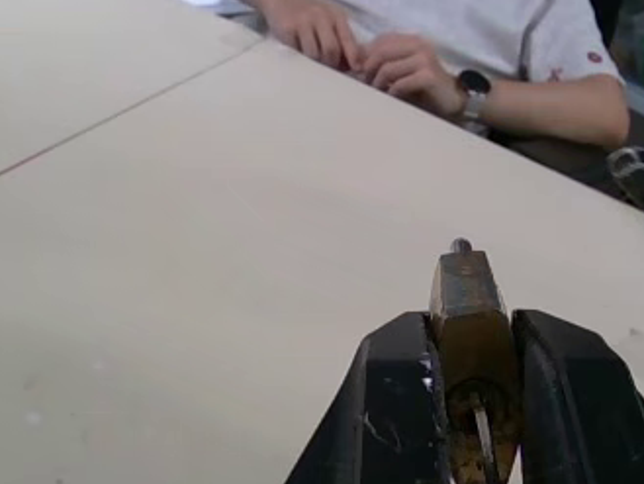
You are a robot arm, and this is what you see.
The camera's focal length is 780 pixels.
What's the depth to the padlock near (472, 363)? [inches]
3.6in
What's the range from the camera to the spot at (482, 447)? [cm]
8.6cm
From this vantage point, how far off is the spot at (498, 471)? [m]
0.085m
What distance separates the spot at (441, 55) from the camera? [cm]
96.2cm
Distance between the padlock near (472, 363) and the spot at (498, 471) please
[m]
0.013m
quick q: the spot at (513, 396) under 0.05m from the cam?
no
